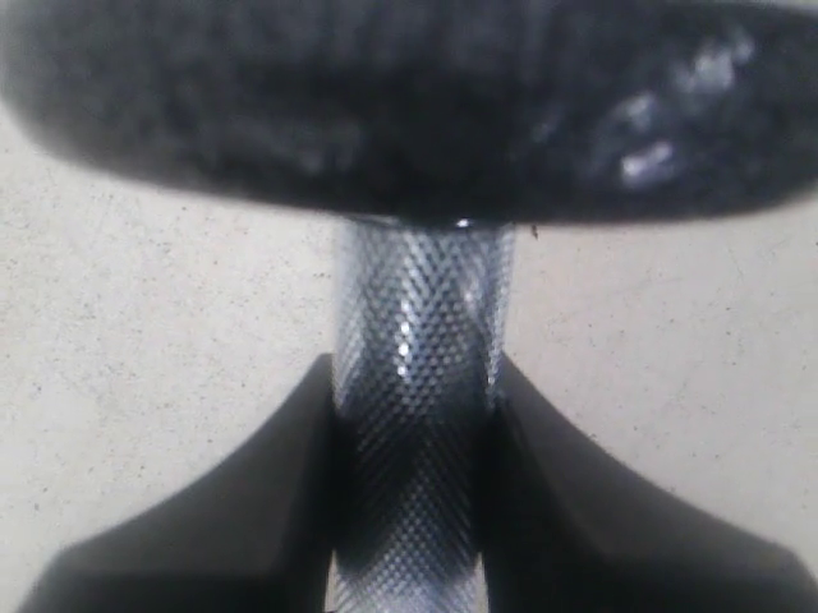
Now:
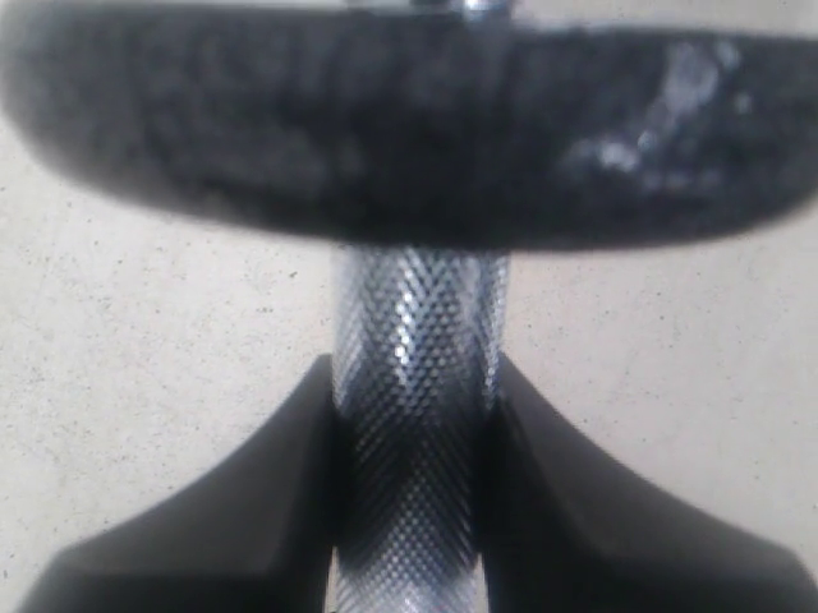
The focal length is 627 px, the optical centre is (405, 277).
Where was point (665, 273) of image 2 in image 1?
[737, 289]
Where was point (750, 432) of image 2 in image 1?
[804, 462]
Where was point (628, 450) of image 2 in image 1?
[676, 464]
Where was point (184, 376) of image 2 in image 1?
[235, 331]
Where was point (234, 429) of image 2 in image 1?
[279, 391]
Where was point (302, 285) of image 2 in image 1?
hidden
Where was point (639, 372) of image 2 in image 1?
[698, 386]
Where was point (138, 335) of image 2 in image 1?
[194, 284]
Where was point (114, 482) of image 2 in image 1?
[155, 428]
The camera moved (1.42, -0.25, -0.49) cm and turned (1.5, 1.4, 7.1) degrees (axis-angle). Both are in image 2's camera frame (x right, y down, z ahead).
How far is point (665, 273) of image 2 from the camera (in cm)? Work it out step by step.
Match in image 1: (737, 289)
Lens distortion: small
Corrected for the turn = (737, 289) rotated by (-1.5, -1.4, -7.1) degrees = (718, 265)
Disparity in x = 718 - 665 = 53 px
Pixels from centre = 718 - 405 = 313 px
Depth = (focal length · move right - pixels from centre · move ahead) / disparity = (627 · 1.42 - 313 · (-0.49)) / 53 = (890.34 - (-153.37)) / 53 = 1043.71 / 53 = 19.7 cm
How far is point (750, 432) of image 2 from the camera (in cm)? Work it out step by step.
Match in image 1: (804, 462)
Lens distortion: small
Corrected for the turn = (804, 462) rotated by (-1.5, -1.4, -7.1) degrees = (806, 427)
Disparity in x = 806 - 750 = 56 px
Pixels from centre = 806 - 405 = 401 px
Depth = (focal length · move right - pixels from centre · move ahead) / disparity = (627 · 1.42 - 401 · (-0.49)) / 56 = (890.34 - (-196.49)) / 56 = 1086.83 / 56 = 19.4 cm
